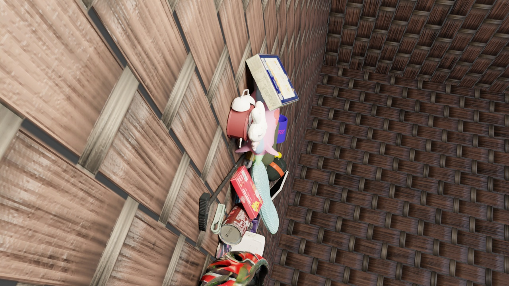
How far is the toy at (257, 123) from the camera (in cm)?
89.6
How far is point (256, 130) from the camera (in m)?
0.96
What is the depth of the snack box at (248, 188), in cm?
105.8
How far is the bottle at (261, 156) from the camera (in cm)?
124.3
